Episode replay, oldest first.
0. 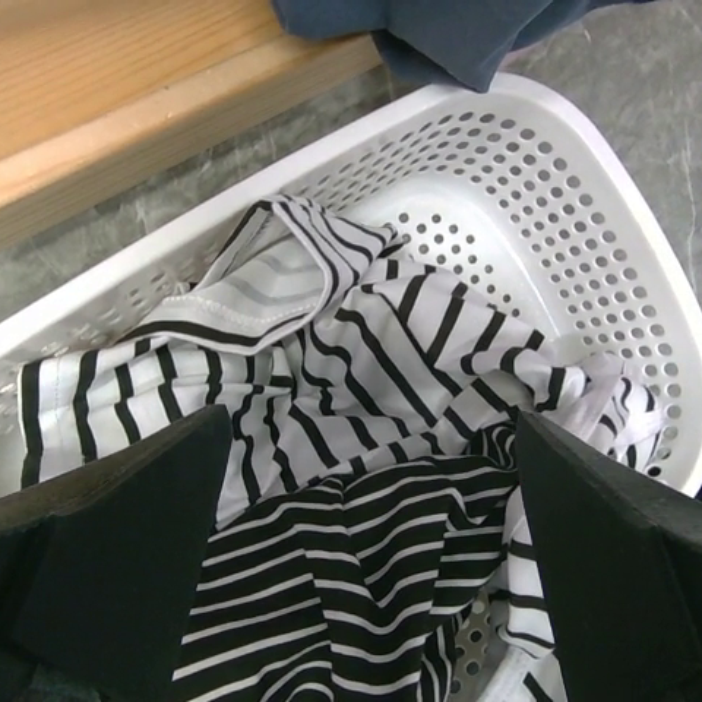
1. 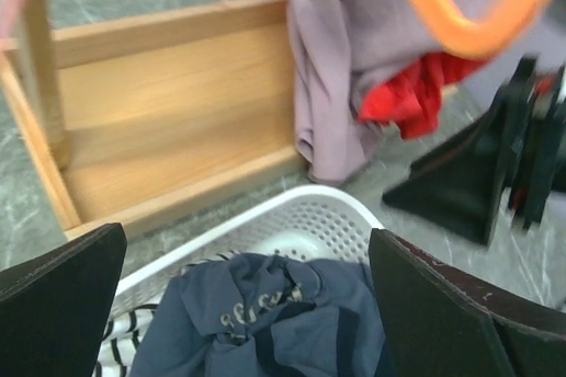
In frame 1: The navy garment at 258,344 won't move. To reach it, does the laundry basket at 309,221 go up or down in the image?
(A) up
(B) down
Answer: B
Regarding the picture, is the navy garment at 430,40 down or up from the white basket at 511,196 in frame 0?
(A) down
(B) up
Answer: B
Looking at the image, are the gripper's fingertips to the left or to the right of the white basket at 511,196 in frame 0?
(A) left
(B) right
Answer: A
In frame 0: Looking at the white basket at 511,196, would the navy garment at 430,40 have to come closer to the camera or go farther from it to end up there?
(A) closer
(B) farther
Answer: B
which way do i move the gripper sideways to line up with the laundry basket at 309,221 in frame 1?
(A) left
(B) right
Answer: B
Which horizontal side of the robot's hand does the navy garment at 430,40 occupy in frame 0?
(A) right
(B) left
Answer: A
